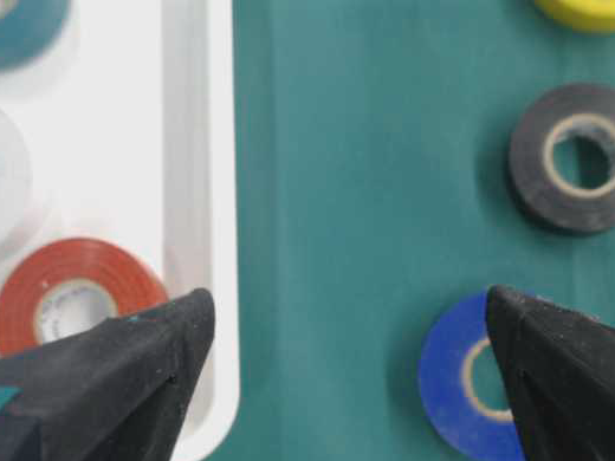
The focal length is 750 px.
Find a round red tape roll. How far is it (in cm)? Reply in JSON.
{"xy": [68, 266], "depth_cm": 32.7}
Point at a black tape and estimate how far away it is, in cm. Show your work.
Position in the image: (599, 112)
Endpoints: (586, 84), (586, 232)
Apparent span = 232 - 84 = 148 px
Actual span: about 6.6 cm
Distance from the camera = focal length * actual span / apparent span = 750 * 6.6 / 148 = 33.4 cm
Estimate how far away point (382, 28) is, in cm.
35.6
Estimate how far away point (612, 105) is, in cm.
33.0
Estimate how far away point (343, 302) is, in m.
0.344
